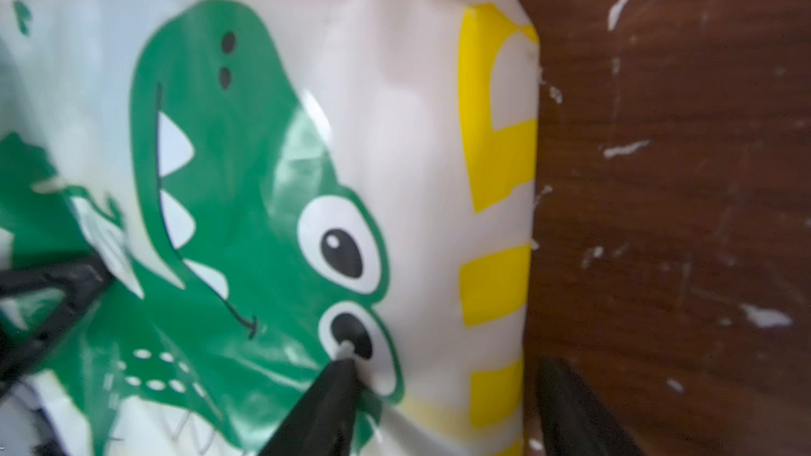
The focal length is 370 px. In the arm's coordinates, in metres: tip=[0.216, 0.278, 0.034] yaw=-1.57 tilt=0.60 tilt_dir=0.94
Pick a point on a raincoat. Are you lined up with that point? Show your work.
Raincoat: at (288, 129)
Spot straight below the gripper: (444, 385)
Gap right in the image ≈ -0.026 m
Gap up in the image ≈ 0.062 m
Image right, in the arm's axes = (cos(yaw), sin(yaw)) = (cos(-1.57), sin(-1.57)) = (0.001, -1.000)
Image up, in the arm's axes = (-sin(yaw), cos(yaw)) = (1.000, 0.001)
Move = gap right · image right + gap up · image up = -0.026 · (0.001, -1.000) + 0.062 · (1.000, 0.001) = (0.062, 0.026) m
New position = tip + move = (0.216, 0.278) + (0.062, 0.026) = (0.278, 0.304) m
Length of the move = √(0.062² + 0.026²) = 0.067 m
Lined up (within 0.02 m)? 0.067 ≥ 0.02, so no
